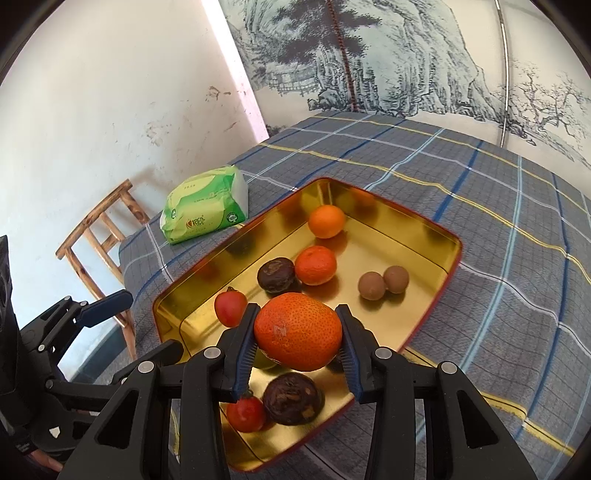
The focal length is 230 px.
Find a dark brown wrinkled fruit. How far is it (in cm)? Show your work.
Location: (276, 275)
Edges: (257, 277), (295, 273)
Size in the image = sqrt((295 - 257)^2 + (277 - 273)^2) = 38 px
Real size: about 3.7 cm
Distance = focal length * real size / size in the image = 230 * 3.7 / 38 = 22.4 cm
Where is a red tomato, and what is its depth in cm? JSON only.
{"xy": [230, 307], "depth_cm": 19.0}
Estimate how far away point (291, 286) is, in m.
0.223
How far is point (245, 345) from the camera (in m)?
0.086
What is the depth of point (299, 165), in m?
0.393
